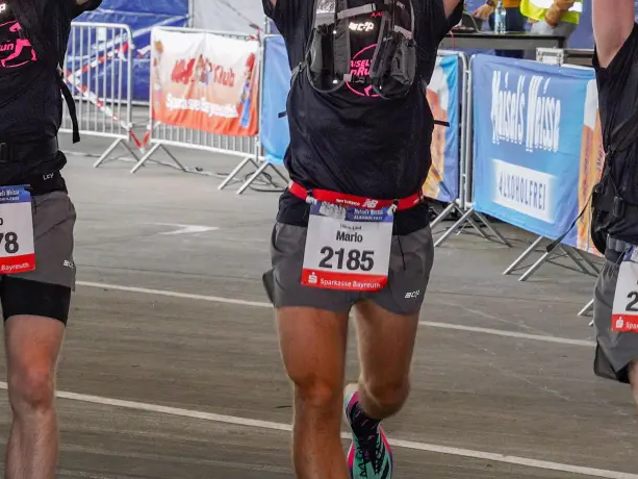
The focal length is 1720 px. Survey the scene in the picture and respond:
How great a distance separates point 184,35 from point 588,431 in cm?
1015

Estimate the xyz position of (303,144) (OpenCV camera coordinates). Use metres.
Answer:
(-0.04, -0.27, 4.96)

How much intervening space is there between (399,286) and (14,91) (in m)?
1.25

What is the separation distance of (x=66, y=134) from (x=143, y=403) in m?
11.1

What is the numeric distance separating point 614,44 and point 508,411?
3.00 metres

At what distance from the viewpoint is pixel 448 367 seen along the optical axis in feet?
28.0

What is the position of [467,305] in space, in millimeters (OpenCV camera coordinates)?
(890, 395, 10282)

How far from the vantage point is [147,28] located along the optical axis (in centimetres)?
2330

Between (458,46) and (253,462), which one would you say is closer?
(253,462)

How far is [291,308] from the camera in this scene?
493cm

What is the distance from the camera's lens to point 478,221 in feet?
44.0

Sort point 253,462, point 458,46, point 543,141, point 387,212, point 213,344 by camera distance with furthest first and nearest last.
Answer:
point 458,46 > point 543,141 > point 213,344 > point 253,462 > point 387,212

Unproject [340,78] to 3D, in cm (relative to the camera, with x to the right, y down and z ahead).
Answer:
(6, -46, 488)

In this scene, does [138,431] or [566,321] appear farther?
[566,321]

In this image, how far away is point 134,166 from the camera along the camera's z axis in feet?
56.1

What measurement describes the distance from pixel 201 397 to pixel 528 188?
4412 millimetres

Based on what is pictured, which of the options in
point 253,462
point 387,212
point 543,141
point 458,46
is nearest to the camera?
point 387,212

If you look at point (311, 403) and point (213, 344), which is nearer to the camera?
point (311, 403)

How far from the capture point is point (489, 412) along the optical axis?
7592 millimetres

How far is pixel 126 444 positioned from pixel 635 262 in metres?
2.70

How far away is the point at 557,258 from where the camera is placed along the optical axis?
39.4ft

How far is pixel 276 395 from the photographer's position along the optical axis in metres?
7.76

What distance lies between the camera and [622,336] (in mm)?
4866
